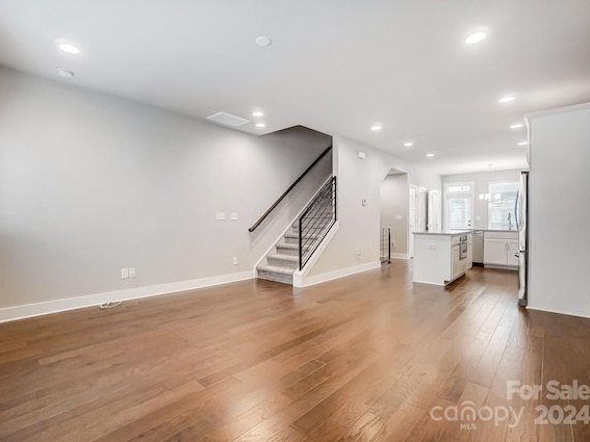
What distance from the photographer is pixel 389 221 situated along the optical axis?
9090 mm

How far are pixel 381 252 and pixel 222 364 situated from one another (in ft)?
23.3

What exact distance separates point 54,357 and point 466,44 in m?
4.43

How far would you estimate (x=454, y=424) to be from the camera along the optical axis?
1672 mm

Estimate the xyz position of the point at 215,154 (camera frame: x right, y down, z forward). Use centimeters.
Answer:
(-134, -112, 505)

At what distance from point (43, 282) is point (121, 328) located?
4.00ft

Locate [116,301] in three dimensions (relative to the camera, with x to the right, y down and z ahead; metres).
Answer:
(-2.37, 1.06, 3.91)

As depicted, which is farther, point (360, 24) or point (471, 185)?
point (471, 185)

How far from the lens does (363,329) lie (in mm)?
3097

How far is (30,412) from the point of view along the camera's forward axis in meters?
1.67

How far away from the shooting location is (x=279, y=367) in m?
2.26

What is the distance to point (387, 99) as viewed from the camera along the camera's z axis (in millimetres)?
4139

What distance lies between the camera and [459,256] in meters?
5.88

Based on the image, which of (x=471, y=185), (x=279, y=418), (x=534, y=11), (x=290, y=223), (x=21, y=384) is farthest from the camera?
(x=471, y=185)

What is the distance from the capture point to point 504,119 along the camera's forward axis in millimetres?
4978

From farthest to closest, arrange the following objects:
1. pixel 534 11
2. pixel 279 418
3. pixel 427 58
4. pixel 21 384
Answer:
1. pixel 427 58
2. pixel 534 11
3. pixel 21 384
4. pixel 279 418

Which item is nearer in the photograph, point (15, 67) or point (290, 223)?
point (15, 67)

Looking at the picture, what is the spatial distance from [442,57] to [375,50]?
711 mm

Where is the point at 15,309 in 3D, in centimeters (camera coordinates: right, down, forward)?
(-306, 97, 317)

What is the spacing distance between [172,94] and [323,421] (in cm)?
387

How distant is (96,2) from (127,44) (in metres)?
0.52

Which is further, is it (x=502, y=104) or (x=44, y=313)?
(x=502, y=104)

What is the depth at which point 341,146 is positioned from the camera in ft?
19.6
